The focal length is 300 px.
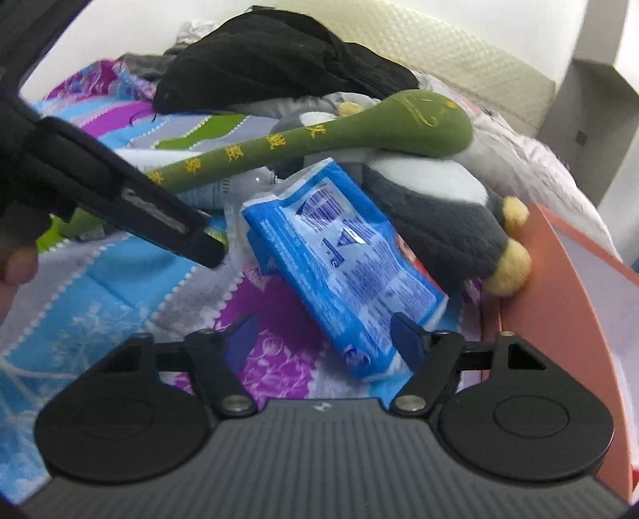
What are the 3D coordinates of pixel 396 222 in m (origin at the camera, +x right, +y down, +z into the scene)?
(0.058, -0.020, 0.236)

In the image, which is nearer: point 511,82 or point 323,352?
point 323,352

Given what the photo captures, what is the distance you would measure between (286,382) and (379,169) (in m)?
0.199

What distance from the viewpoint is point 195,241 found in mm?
126

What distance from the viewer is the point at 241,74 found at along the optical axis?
0.434 meters

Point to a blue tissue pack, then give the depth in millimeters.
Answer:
[340, 260], 202 millimeters

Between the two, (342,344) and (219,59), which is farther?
(219,59)

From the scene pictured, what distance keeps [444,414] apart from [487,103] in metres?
1.900

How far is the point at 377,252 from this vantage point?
20.4cm

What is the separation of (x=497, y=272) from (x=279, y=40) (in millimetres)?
499

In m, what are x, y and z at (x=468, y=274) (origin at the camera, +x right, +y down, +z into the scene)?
(0.116, 0.023, 0.220)

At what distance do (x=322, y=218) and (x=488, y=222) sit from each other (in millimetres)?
141

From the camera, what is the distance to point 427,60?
1399mm

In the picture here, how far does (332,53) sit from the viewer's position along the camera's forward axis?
481mm

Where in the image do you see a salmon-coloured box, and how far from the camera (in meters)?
(559, 300), 0.154 meters

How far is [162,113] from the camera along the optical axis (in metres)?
0.452

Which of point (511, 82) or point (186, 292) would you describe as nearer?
point (186, 292)

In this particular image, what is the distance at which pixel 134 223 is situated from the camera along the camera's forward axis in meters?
0.093

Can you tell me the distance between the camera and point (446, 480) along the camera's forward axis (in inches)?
1.34
